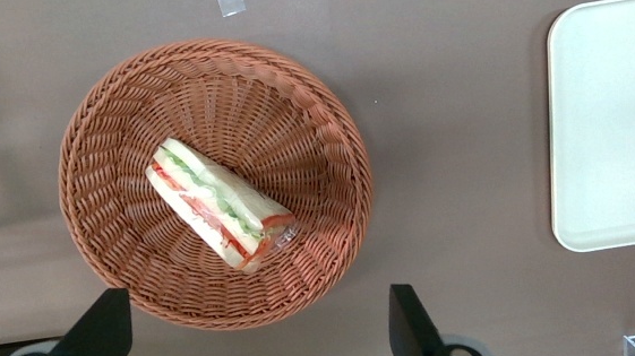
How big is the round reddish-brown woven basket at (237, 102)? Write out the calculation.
Real size ≈ 29.4 cm
Opposite edges: (60, 174), (371, 194)
Apparent size = √((371 - 60)² + (194 - 174)²) = 312 px
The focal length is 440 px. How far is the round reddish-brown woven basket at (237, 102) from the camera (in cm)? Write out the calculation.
Distance = focal length · real size / apparent size = 440 · 29.4 / 312 = 41.5 cm
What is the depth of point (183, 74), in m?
0.422
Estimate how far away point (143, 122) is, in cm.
44.4
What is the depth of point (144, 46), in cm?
43.9
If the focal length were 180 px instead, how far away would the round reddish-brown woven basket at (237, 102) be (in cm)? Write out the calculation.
Distance = focal length · real size / apparent size = 180 · 29.4 / 312 = 17.0 cm
